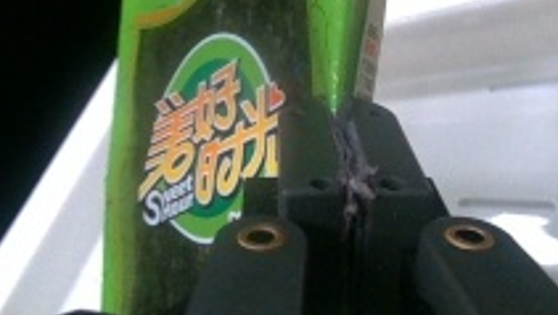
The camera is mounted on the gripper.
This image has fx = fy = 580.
Q: Calculate the distance from the spot at [321, 115] to the spot at [67, 41]. (Unit: centimetres) Tell me briefly.
A: Around 118.3 centimetres, point to point.
Q: What's the camera-distance offset of the spot at [178, 178] beyond the spot at [260, 146]? (Unit: centimetres) Tell me briefly.
A: 2.9 centimetres behind.
Q: Could you estimate how far the spot at [350, 48] is from the camera? (Unit: centimetres) Tell me briefly.
A: Around 10.5 centimetres.
Q: How far away from the viewer does the spot at [286, 250] sit? (Unit: centimetres) Tell me briefly.
A: 7.1 centimetres or so.
Q: The spot at [260, 146] to the spot at [286, 250], how far? (Unit: centimetres) Answer in a sentence.
A: It's about 6.0 centimetres.
Q: Does the camera see the spot at [387, 244] from a shorter distance than the spot at [67, 41]? (yes/no)
A: Yes
Q: What is the depth value of the spot at [321, 115]? (Unit: centimetres) Tell me briefly.
A: Close to 10.4 centimetres.
